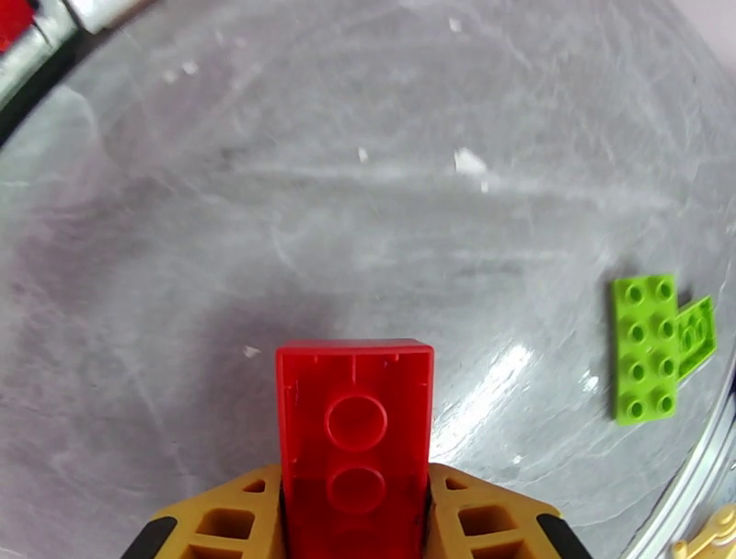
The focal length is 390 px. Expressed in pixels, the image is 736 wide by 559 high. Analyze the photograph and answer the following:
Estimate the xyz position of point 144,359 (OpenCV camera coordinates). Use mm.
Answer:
(-73, 24, 117)

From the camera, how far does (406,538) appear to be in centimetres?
6.8

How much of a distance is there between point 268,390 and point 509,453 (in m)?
0.092

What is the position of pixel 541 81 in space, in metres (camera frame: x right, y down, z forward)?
(0.088, -0.101, 0.147)

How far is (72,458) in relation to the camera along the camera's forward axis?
10.8cm

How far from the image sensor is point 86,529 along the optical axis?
0.105 meters

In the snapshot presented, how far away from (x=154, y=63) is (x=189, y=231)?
83 millimetres

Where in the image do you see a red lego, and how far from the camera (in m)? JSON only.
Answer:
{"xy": [354, 432], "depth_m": 0.071}

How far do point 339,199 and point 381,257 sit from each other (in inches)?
0.96

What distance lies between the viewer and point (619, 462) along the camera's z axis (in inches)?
5.35

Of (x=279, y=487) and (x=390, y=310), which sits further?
(x=390, y=310)

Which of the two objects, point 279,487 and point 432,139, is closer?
point 279,487

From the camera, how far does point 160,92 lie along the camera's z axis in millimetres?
125

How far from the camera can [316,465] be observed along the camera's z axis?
0.070m

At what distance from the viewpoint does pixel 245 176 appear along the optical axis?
0.414 feet

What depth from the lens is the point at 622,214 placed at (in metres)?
0.146

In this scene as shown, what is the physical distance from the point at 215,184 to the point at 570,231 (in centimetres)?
14.0

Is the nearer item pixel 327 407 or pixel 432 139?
pixel 327 407
